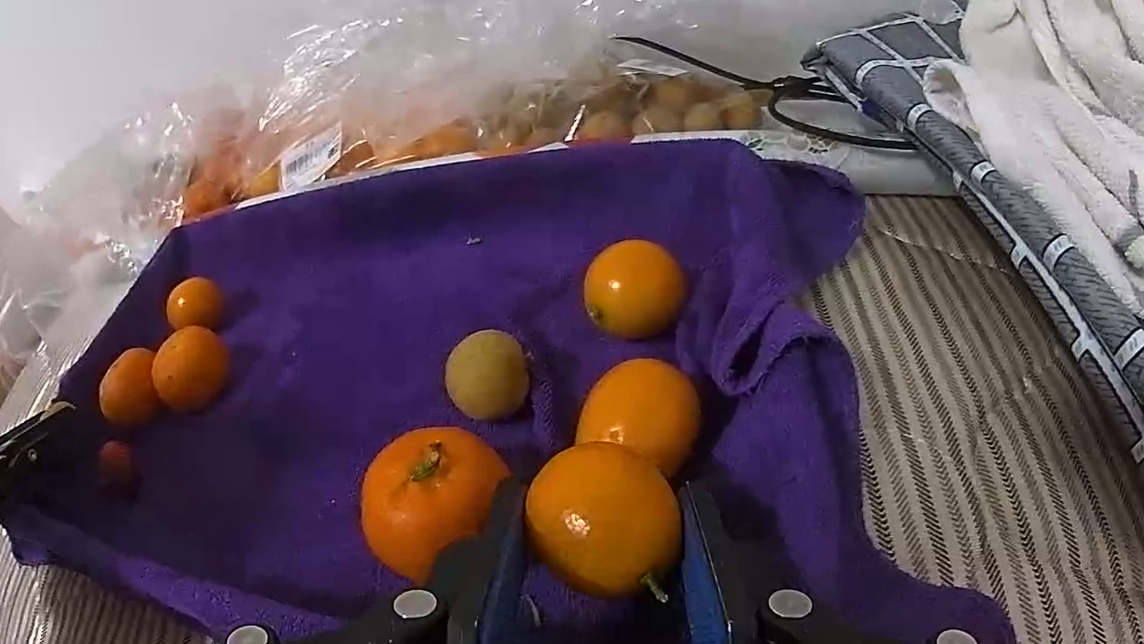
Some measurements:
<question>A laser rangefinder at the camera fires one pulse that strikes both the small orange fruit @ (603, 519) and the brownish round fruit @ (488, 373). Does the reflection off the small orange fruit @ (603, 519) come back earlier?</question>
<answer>yes</answer>
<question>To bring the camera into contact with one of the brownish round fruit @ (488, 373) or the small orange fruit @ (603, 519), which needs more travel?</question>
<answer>the brownish round fruit</answer>
